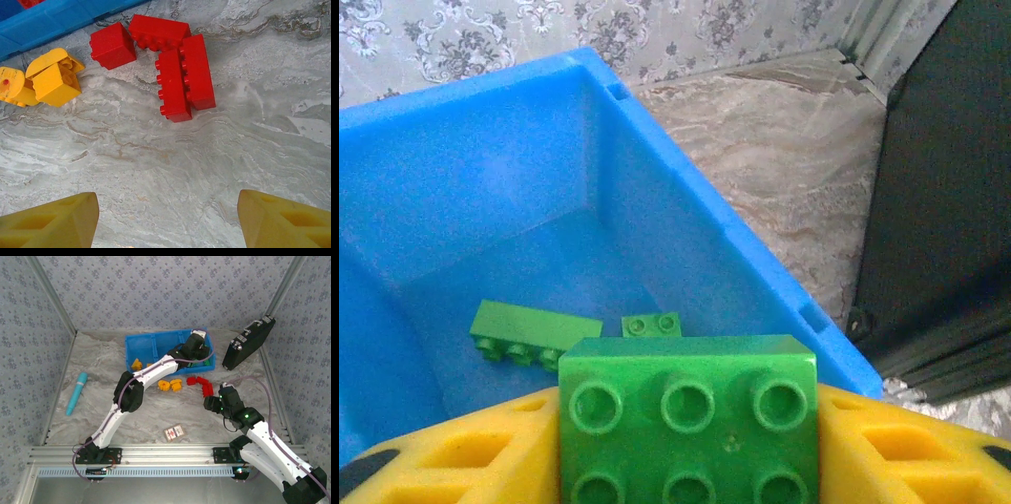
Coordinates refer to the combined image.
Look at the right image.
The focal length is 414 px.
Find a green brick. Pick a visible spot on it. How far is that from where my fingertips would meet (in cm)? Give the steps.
Where the fingertips would meet: pixel (685, 407), depth ≈ 9.3 cm
Green brick: pixel (686, 415), depth ≈ 7.3 cm
Ahead = object depth - fingertip depth = 7.3 - 9.3 = -2.0 cm
Right of the fingertips ≈ 0.0 cm
Down from the fingertips ≈ -0.6 cm
Distance = √(ahead² + right² + down²) = √((-2.0)² + 0.0² + (-0.6)²) = 2.1 cm
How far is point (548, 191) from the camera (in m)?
0.252
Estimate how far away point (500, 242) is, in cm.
26.0
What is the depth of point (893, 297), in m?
0.218
